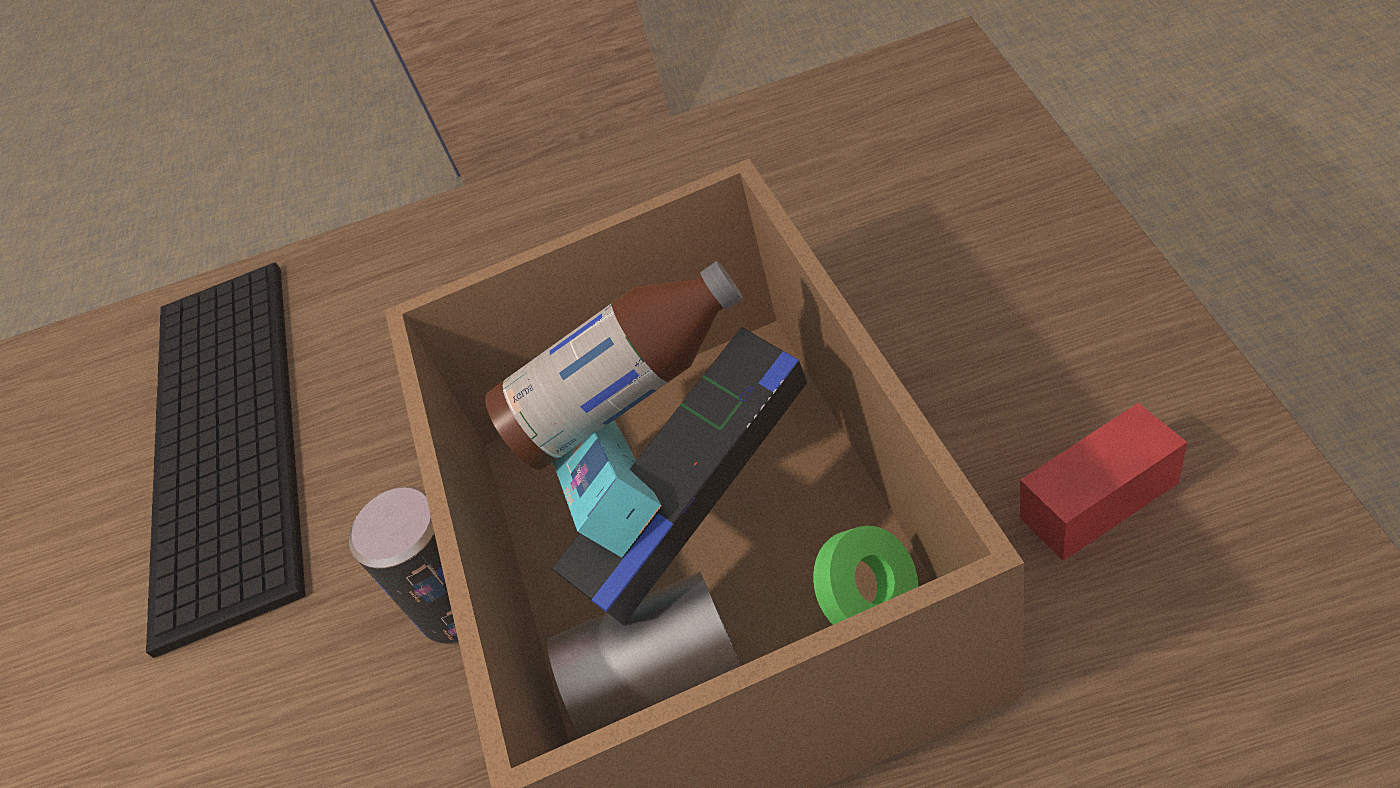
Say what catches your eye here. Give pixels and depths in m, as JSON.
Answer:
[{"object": "mug", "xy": [640, 655], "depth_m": 0.669}]

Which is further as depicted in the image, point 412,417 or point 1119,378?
point 1119,378

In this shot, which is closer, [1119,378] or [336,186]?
[1119,378]

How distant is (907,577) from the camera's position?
2.349 ft

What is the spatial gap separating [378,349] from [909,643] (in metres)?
0.650

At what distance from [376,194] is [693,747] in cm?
202.0

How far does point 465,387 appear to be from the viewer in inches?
34.54

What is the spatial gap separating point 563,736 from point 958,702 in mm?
263

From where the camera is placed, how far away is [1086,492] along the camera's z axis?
0.721 metres

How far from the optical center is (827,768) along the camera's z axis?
26.27 inches

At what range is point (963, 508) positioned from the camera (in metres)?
0.595

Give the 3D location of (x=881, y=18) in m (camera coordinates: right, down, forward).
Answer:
(0.398, -0.823, 2.364)

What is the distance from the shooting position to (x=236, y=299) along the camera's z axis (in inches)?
43.96

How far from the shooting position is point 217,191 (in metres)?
2.521

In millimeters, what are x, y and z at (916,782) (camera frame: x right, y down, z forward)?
(136, 243, 675)

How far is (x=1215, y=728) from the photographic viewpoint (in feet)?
2.152

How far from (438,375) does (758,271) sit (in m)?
0.274

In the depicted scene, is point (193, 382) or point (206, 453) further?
point (193, 382)
